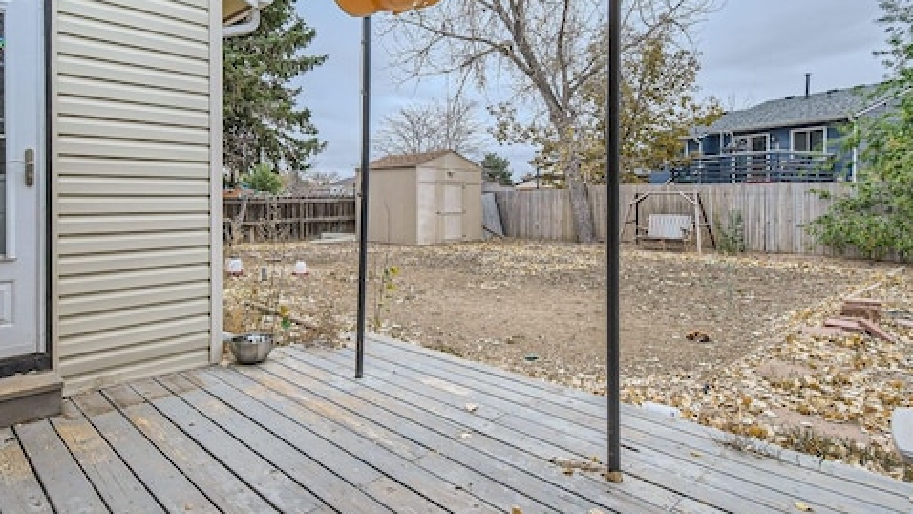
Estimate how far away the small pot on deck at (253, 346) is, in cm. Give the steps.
Endpoints: (228, 345), (273, 345)
Real size ≈ 26.4 cm
Size in the image = 273 − 228 = 45 px
Focal length ≈ 550 px
Distance from the camera = focal length × real size ÷ size in the image = 550 × 26.4 ÷ 45 = 322.7 cm
